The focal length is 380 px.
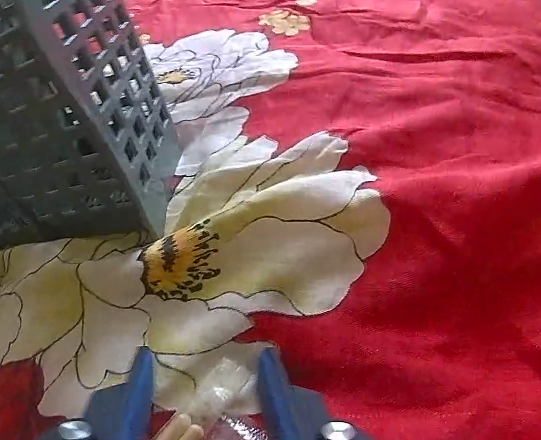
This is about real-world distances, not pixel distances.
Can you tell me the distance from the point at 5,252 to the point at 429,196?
0.643 feet

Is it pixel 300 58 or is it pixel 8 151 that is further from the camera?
pixel 300 58

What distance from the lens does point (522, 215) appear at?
0.12m

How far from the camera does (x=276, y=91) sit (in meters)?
0.20

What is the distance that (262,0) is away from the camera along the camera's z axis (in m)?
0.29

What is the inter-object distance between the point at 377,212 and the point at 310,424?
0.08 m

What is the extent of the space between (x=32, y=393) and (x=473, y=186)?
0.633ft

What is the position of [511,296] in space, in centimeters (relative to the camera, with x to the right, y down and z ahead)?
(8.8, 2.3, 11.3)

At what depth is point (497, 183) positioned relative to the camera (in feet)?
0.43

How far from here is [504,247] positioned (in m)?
0.12

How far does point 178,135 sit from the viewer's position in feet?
0.64

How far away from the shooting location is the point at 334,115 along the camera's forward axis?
7.00 inches

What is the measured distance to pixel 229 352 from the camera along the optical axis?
0.390 ft

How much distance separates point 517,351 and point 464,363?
0.02 metres

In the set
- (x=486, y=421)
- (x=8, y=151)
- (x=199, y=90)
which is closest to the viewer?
(x=486, y=421)

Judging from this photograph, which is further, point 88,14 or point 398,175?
point 398,175

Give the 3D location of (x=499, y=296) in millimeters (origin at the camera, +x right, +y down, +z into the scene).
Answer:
(83, 24, 114)

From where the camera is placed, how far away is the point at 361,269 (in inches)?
5.01

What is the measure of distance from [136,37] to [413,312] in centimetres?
15.6

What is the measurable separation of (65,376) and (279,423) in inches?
3.56

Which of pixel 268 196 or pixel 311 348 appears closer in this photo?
pixel 311 348

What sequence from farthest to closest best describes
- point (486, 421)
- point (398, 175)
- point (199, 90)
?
point (199, 90), point (398, 175), point (486, 421)

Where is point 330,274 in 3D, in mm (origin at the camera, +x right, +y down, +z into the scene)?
(21, 18, 129)
